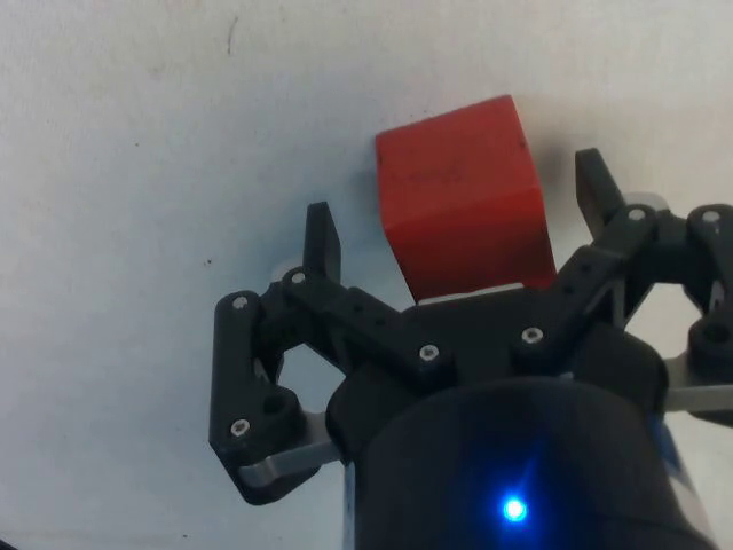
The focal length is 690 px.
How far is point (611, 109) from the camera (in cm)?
24.5
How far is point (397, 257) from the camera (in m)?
0.225
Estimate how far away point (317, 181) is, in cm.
26.3
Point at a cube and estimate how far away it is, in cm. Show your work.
Pixel: (460, 196)
Edge pixels: (380, 213), (541, 188)
Size in the image = sqrt((541 - 380)^2 + (213 - 188)^2) = 163 px
Real size ≈ 4.9 cm
Depth = focal length * real size / size in the image = 690 * 4.9 / 163 = 20.7 cm
